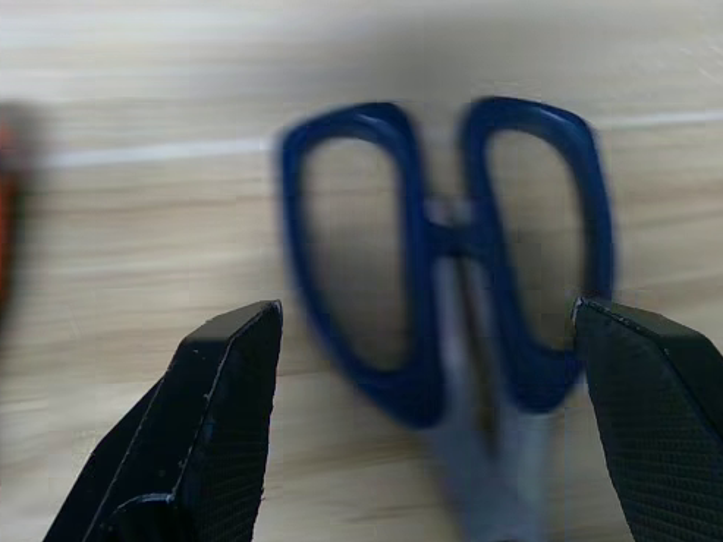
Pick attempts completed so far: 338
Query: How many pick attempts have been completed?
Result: 338 attempts
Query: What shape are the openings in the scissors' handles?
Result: Elongated, rounded loops
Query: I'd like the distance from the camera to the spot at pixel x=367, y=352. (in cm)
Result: 13.7
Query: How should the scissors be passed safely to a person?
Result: Blades closed, handles toward them
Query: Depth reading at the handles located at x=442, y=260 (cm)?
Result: 14.4
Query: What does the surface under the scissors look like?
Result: It has a pale, wood-like grain with light and darker streaks.
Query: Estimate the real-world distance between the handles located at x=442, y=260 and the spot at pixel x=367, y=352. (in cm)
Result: 3.0
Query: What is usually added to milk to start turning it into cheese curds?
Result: Rennet or an acid
